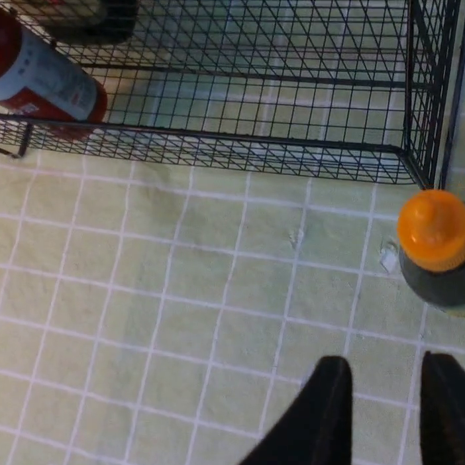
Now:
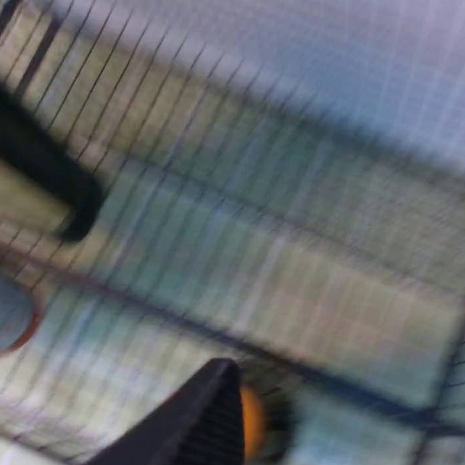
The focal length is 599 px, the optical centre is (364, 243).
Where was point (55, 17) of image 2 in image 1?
out of view
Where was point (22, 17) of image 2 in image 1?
out of view
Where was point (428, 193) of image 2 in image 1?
out of view
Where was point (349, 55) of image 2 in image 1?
out of view
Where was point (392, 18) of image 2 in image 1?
out of view
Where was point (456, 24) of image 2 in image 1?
out of view
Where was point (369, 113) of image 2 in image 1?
out of view
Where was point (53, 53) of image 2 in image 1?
out of view
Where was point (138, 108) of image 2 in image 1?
out of view
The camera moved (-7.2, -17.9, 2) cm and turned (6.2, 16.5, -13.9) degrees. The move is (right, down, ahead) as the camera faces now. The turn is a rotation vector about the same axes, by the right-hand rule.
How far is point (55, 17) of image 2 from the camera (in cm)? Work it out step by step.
Match in image 1: out of view, so can't triangulate
Estimated depth ≈ 41.6 cm
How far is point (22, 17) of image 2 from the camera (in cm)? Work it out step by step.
Match in image 1: out of view, so can't triangulate
Estimated depth ≈ 43.9 cm
